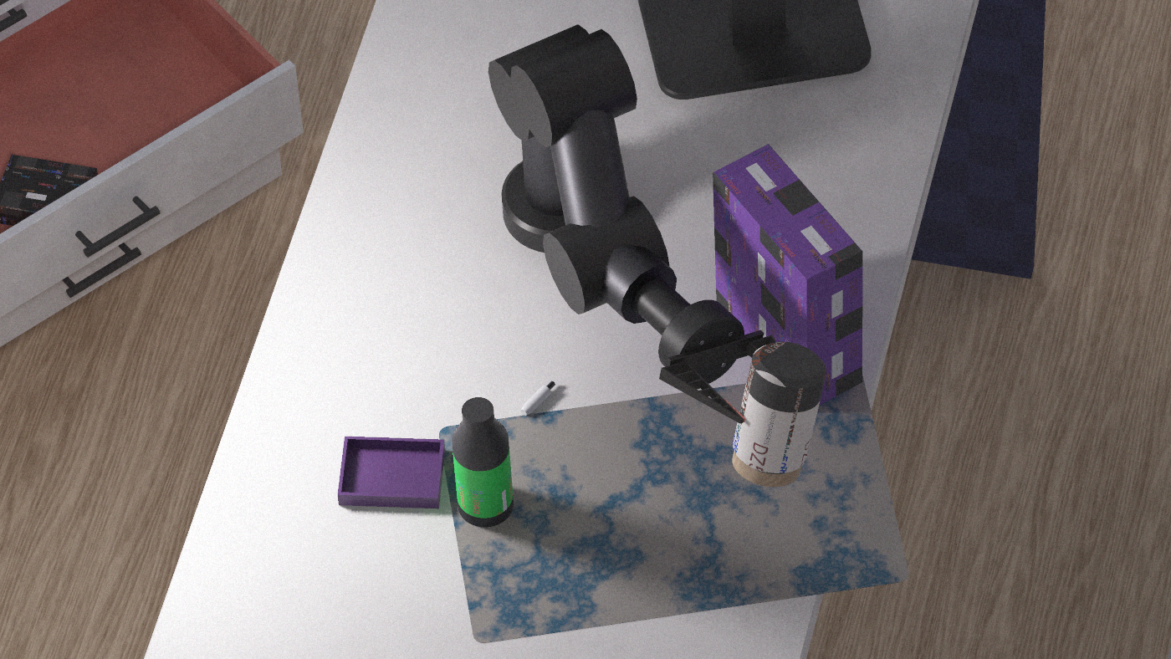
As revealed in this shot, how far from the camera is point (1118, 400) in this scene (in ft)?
21.07

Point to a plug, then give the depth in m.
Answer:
(537, 398), 5.264 m

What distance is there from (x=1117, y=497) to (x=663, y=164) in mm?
1092

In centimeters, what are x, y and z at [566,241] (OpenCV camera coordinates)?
(-1.8, -8.4, 515.9)

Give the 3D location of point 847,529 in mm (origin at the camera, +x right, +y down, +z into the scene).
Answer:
(249, 190, 5167)

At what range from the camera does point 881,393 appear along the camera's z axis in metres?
6.44

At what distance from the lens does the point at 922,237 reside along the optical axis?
21.413 feet

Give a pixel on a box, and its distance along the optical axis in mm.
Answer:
(788, 265), 5121 mm

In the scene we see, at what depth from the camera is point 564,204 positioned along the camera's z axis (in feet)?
17.03

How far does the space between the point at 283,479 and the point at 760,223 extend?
52.4 centimetres

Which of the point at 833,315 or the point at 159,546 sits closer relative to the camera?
the point at 833,315

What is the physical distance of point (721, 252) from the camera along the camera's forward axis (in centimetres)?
526.3

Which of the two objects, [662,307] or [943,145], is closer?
[662,307]

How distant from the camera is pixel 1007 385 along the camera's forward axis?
21.131ft

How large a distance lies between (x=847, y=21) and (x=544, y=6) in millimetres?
314

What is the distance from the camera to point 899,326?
650.2 centimetres

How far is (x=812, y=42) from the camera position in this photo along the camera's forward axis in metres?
5.54

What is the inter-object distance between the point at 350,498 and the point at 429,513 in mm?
77

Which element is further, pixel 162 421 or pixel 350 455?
pixel 162 421
